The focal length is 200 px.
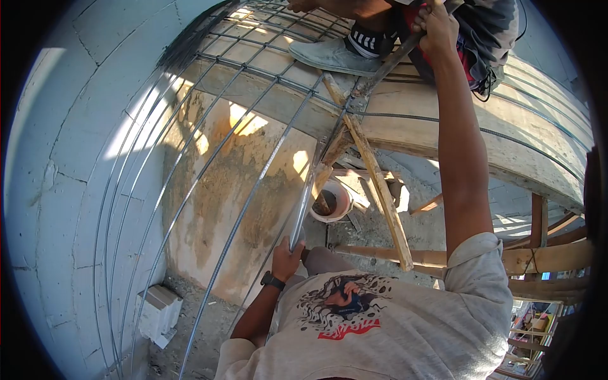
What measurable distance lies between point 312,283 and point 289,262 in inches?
3.36

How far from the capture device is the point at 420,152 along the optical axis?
1.414 ft

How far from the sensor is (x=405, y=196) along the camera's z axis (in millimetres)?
1421

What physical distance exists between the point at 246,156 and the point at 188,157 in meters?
0.29

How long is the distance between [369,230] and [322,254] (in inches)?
31.16

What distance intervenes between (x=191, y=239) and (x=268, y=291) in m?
0.74

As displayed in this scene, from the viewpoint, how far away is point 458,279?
17.7 centimetres

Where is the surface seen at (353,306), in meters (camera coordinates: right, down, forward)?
(0.088, 0.202, 0.300)

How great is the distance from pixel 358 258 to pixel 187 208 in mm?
1262

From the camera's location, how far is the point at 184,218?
0.88m

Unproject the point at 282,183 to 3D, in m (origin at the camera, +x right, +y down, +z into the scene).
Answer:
(-0.083, -0.040, 0.746)

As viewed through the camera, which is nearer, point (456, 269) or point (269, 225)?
point (456, 269)

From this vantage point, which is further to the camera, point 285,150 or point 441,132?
point 285,150

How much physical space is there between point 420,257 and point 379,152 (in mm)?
1236

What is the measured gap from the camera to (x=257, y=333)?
0.39 m

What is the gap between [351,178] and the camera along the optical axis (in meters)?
1.59

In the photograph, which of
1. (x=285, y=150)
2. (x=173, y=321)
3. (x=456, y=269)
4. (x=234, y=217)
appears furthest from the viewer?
(x=173, y=321)

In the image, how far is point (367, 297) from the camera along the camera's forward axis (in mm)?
281

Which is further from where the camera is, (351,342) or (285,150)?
(285,150)

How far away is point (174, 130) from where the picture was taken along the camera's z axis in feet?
2.22

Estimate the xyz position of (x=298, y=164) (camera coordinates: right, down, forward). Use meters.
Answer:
(-0.020, -0.108, 0.701)

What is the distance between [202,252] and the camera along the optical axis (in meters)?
0.99

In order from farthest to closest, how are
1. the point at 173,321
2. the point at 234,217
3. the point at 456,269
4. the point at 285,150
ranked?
the point at 173,321, the point at 234,217, the point at 285,150, the point at 456,269
